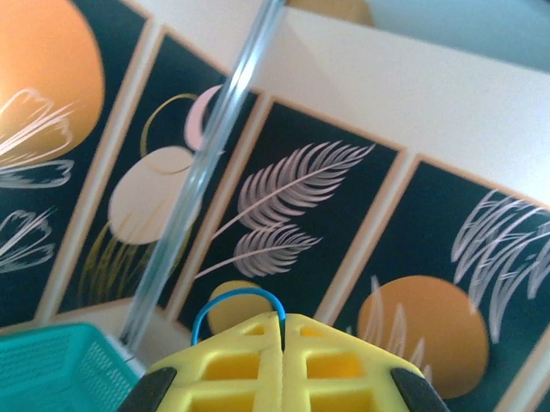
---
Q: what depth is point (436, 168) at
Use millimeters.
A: 638
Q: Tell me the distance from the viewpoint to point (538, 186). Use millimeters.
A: 571
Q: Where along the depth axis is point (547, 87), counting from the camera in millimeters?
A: 568
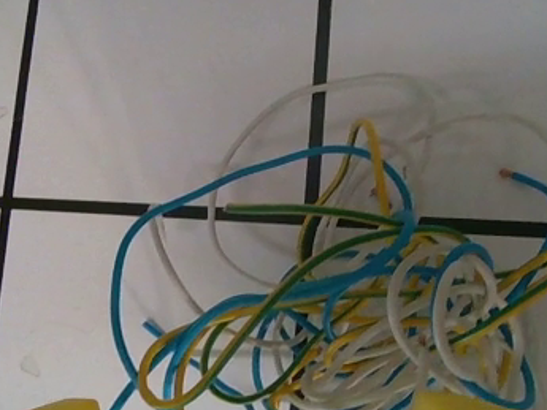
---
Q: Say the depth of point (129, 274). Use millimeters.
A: 184
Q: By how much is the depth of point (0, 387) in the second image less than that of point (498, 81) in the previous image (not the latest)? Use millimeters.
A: 408
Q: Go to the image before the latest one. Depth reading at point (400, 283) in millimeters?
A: 661
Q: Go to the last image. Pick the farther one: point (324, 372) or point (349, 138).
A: point (349, 138)
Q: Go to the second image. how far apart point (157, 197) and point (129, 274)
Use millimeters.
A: 25
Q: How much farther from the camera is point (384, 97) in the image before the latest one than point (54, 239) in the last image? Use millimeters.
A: 488
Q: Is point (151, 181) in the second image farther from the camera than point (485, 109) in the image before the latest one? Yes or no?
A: No.
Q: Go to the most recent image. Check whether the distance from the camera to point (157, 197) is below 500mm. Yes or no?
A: Yes.
